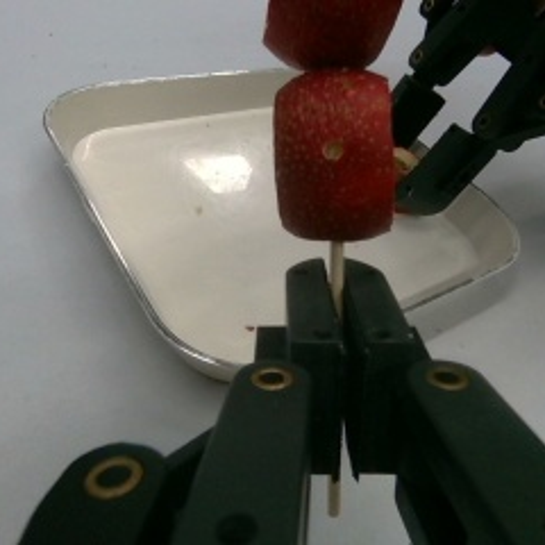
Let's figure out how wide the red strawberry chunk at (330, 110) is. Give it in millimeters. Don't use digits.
Nineteen millimetres
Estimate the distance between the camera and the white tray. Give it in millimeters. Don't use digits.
Two hundred fourteen millimetres
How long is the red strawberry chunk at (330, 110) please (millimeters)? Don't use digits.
Twenty-seven millimetres
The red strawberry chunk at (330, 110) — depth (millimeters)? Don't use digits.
Seventy-seven millimetres
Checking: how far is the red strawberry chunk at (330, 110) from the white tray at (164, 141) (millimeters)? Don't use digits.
One hundred fifty-two millimetres
